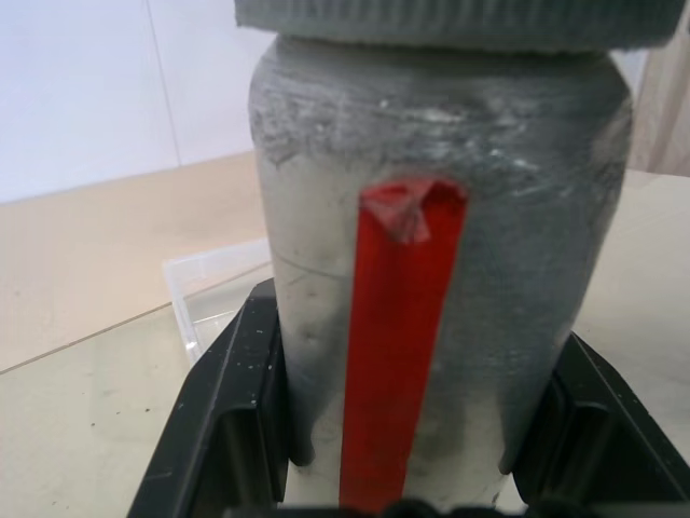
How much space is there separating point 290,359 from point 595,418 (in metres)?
0.045

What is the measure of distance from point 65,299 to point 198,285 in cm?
11.0

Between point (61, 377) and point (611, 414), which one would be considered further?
point (61, 377)

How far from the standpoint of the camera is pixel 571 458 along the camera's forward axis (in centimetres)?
6.4

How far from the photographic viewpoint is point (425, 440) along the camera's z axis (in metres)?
0.061

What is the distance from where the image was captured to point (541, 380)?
0.061 metres

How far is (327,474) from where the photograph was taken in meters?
0.068

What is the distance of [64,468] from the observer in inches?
7.16

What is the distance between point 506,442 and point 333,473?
0.027 m

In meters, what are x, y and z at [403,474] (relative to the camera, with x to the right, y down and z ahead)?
(0.009, 0.033, 0.064)

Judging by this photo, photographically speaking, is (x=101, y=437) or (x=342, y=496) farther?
(x=101, y=437)

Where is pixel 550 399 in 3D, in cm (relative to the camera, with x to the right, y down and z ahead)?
(3.1, 2.2, 6.4)

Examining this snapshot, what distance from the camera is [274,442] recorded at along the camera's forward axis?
0.204 ft

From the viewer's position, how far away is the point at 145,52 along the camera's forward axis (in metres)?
0.606

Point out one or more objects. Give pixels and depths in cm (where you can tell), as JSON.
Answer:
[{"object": "jar", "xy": [432, 271], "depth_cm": 5.5}, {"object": "clear box", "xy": [209, 287]}]

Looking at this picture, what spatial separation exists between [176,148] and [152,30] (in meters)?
0.166

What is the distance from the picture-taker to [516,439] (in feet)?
0.216

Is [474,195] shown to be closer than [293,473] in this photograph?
Yes
